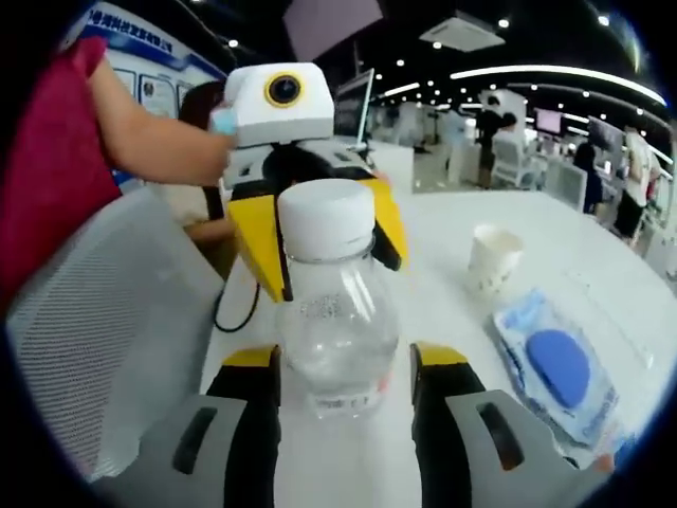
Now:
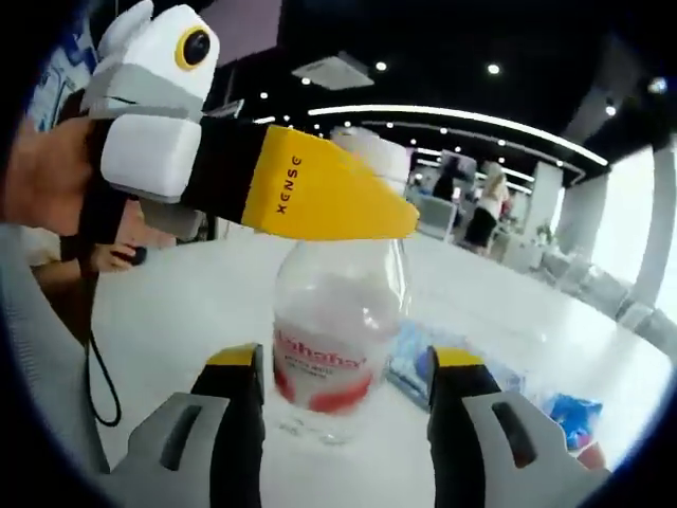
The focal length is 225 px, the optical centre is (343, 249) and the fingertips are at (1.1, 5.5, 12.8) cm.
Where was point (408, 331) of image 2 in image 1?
[530, 303]
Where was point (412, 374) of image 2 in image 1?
[518, 348]
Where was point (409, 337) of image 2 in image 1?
[529, 309]
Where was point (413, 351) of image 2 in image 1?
[528, 325]
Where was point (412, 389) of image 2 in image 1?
[513, 366]
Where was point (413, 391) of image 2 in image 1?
[513, 367]
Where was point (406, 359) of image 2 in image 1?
[518, 332]
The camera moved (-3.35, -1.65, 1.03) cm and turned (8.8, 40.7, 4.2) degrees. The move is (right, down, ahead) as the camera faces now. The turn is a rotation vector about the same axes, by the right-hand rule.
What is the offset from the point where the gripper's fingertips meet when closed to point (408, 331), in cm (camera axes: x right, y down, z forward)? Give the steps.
Same point in image 1: (530, 303)
Lens distortion: too large to triangulate
Depth by eye ≈ 28.2 cm
Right of the camera ≈ 8.9 cm
Down from the camera ≈ 11.1 cm
Offset = (right, down, depth) - fingertips = (8.9, 11.1, 28.2) - (1.1, 5.5, 12.8) = (7.8, 5.6, 15.4) cm
Between the fingers? no
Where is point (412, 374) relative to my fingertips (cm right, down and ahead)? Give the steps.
Same point in image 1: (518, 348)
Lens distortion: too large to triangulate
Depth by eye ≈ 22.4 cm
Right of the camera ≈ 8.0 cm
Down from the camera ≈ 14.5 cm
Offset = (right, down, depth) - fingertips = (8.0, 14.5, 22.4) - (1.1, 5.5, 12.8) = (6.9, 9.0, 9.6) cm
Between the fingers? no
